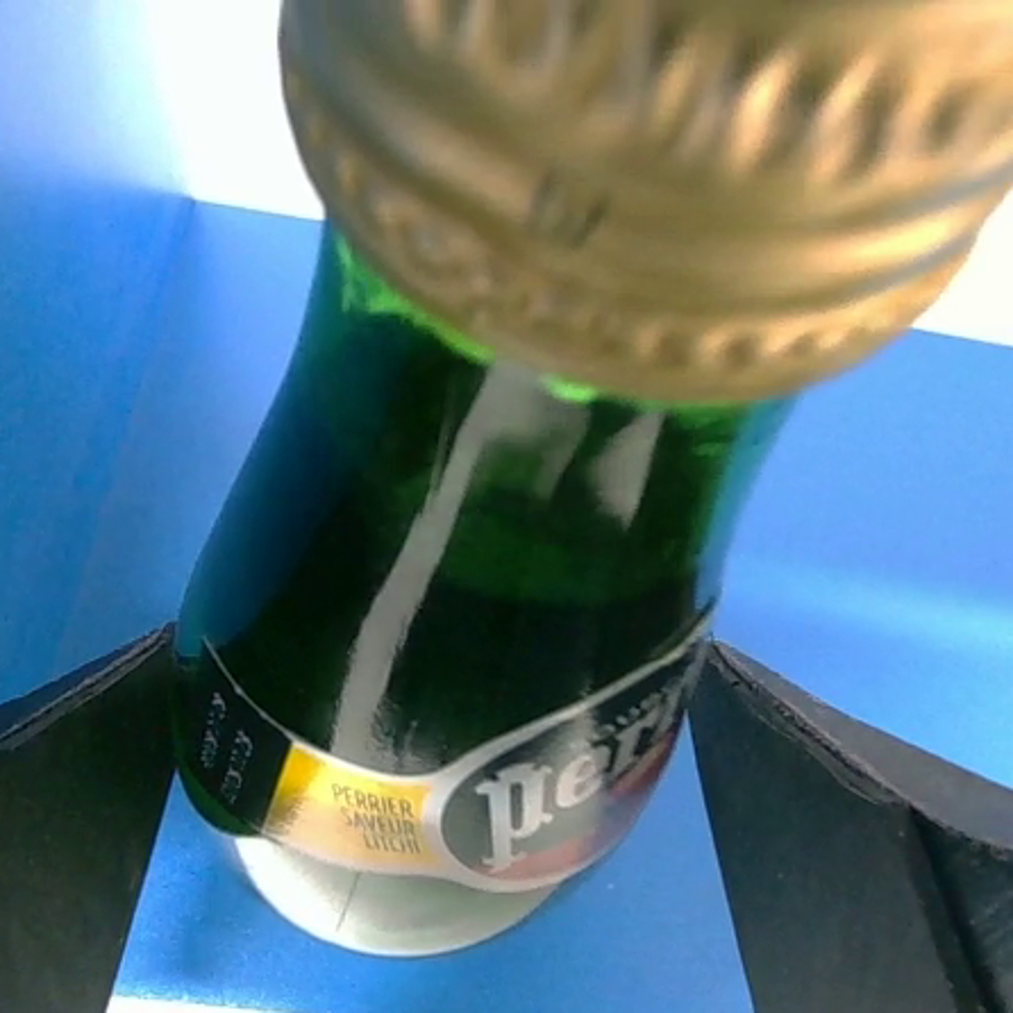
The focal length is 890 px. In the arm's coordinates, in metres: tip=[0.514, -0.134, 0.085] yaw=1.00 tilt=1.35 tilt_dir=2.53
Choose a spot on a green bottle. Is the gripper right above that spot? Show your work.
Green bottle: at (455, 512)
Spot straight below the gripper: (438, 656)
Error right in the picture: about -0.008 m
Error up in the picture: about -0.010 m (measured parallel to the ground, though from here the point appears above the landing spot)
Picture right, in the arm's axes = (cos(yaw), sin(yaw)) = (cos(1.00), sin(1.00)) = (0.540, 0.841)
Picture up, in the arm's axes = (-sin(yaw), cos(yaw)) = (-0.841, 0.540)
Move = error right * picture right + error up * picture up = -0.008 * (0.540, 0.841) + (-0.010) * (-0.841, 0.540) = (0.004, -0.012) m
Target = tip + move = (0.514, -0.134) + (0.004, -0.012) = (0.518, -0.146) m
Distance to move = sqrt(0.004^2 + (-0.012)^2) = 0.013 m
Lined up (within 0.02 m)? 0.013 < 0.02, so yes
